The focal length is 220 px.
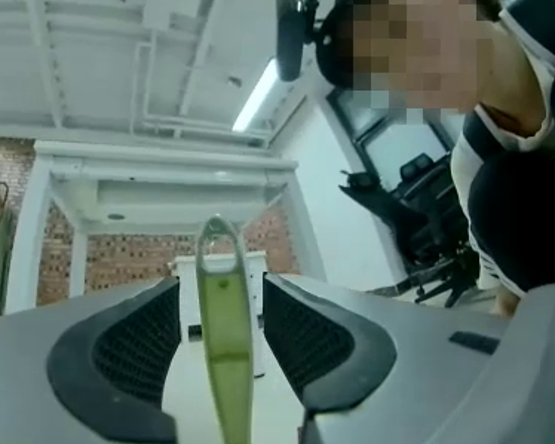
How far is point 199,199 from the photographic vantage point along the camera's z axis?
0.619 m

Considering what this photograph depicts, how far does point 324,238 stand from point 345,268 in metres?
0.468

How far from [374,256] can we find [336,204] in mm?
774

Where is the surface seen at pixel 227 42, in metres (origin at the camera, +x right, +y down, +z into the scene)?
(-0.477, -2.063, 2.024)

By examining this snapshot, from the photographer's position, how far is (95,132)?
232.5 centimetres

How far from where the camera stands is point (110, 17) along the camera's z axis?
47.82 inches

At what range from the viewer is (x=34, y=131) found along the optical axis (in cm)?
175.6

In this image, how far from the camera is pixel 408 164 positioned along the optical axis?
7.320 ft

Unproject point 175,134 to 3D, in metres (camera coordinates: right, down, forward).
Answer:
(-1.521, -1.310, 2.985)

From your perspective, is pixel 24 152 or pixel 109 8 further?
pixel 24 152

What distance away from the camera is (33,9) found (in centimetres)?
63.3

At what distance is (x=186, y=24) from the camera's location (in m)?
1.655

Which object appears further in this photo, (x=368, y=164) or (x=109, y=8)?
(x=368, y=164)

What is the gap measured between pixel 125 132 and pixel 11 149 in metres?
1.715

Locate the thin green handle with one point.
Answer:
[224,379]

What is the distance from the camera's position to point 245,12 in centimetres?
174.9

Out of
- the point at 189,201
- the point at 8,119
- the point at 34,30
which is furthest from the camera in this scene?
the point at 8,119

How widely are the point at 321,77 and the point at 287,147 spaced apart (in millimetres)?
1220
